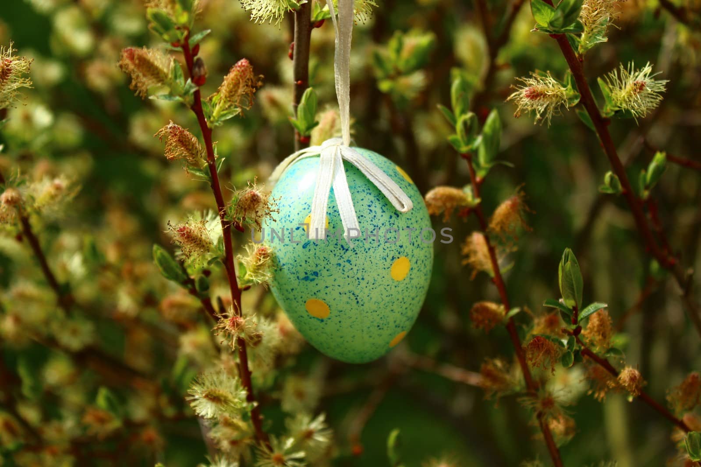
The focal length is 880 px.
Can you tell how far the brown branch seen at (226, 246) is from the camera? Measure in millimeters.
approx. 236 mm
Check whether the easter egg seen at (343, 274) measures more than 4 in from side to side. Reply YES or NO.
NO
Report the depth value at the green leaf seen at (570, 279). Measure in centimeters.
approx. 22.6 cm
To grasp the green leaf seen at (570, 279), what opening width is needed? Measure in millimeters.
approx. 6 mm
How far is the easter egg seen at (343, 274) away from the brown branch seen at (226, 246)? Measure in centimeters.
approx. 3.3 cm
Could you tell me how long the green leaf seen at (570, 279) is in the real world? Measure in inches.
approx. 0.6 in
